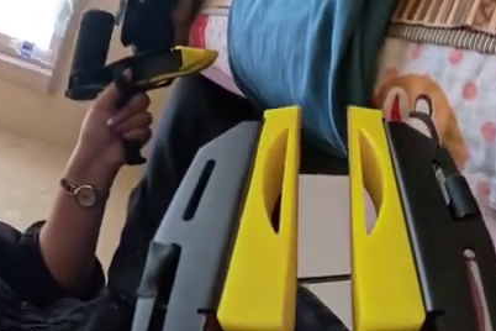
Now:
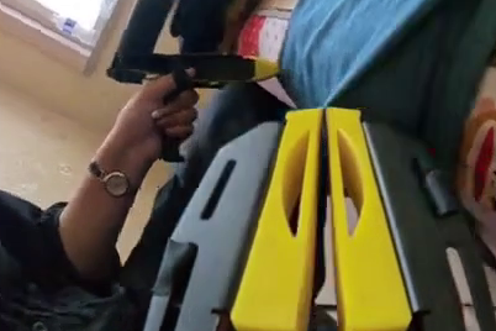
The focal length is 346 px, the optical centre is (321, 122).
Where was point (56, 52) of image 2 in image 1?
[17, 77]
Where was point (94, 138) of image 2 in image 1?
[62, 156]
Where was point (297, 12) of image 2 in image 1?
[235, 5]
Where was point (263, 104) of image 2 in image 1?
[218, 98]
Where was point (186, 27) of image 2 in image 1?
[137, 35]
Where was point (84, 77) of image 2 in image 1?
[48, 97]
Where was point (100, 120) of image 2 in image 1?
[67, 137]
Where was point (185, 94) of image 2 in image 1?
[137, 98]
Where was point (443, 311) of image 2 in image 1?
on the gripper
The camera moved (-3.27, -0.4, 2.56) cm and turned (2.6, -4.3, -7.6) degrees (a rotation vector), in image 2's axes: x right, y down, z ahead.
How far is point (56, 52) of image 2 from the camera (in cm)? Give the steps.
In image 1: (17, 77)
Lens distortion: too large to triangulate
Depth ~ 134.2 cm
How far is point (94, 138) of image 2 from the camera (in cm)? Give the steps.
In image 1: (62, 156)
Lens distortion: too large to triangulate
Depth ~ 149.2 cm
